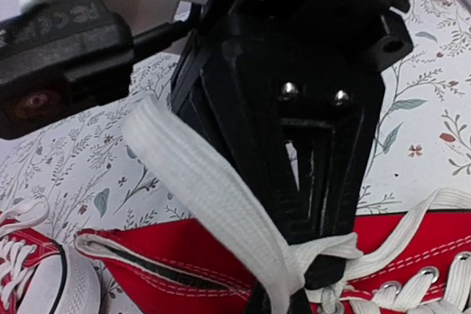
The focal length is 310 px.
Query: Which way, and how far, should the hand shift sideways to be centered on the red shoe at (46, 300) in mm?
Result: Left 131 millimetres.
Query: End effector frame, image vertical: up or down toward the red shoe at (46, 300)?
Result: Down.
